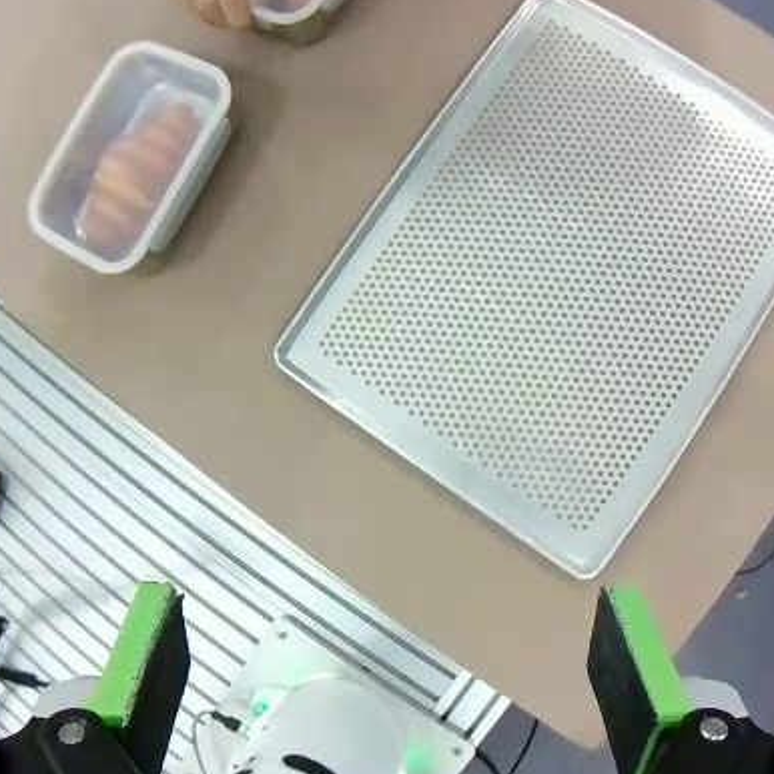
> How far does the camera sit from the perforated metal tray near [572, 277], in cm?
around 55.2 cm
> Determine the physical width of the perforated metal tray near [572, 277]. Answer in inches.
around 12.3 in
